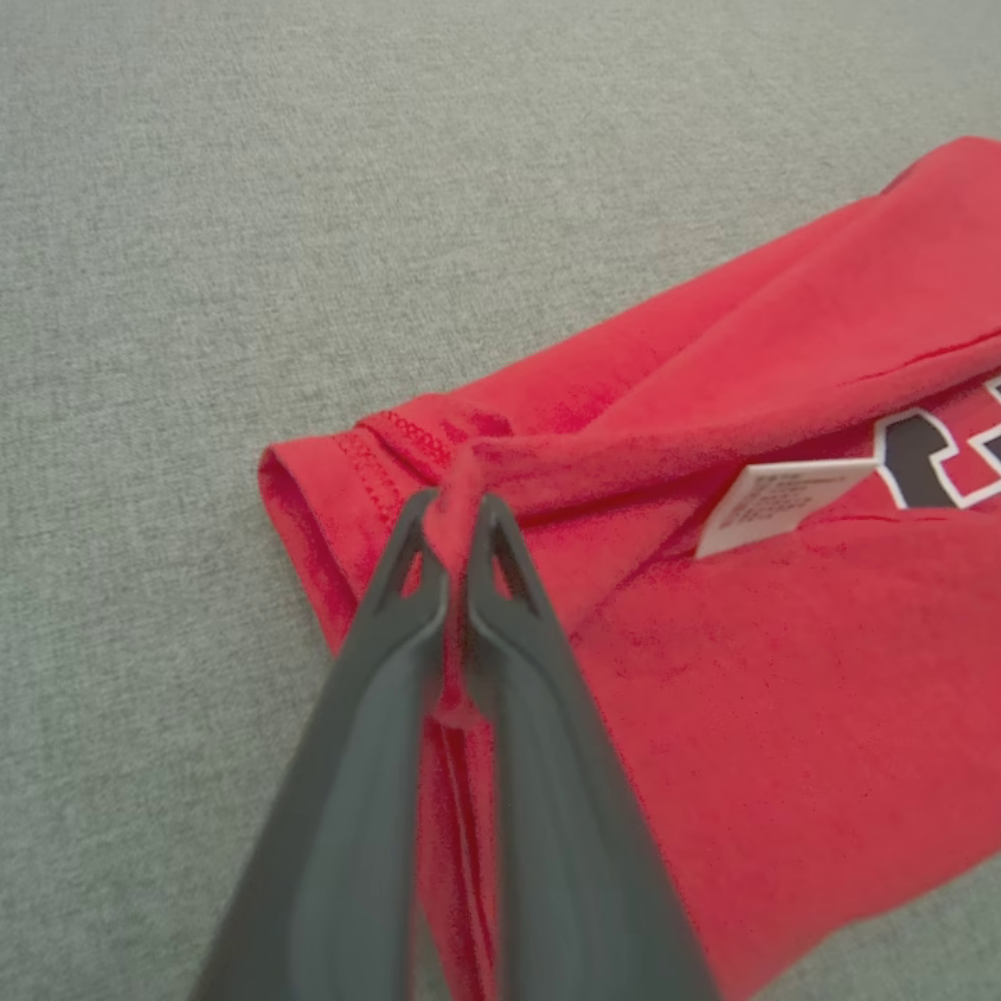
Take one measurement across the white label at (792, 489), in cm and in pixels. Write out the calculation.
True size: about 3.5 cm
Opposite edges: (708, 518), (876, 462)
Apparent size = sqrt((876 - 708)^2 + (518 - 462)^2) = 177 px
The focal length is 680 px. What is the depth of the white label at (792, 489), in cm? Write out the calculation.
Depth = focal length * true size / apparent size = 680 * 3.5 / 177 = 13.4 cm
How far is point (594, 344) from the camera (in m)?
0.172
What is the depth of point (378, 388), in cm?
16.7
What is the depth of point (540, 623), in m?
0.078
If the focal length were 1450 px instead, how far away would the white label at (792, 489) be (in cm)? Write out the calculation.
Depth = focal length * true size / apparent size = 1450 * 3.5 / 177 = 28.7 cm
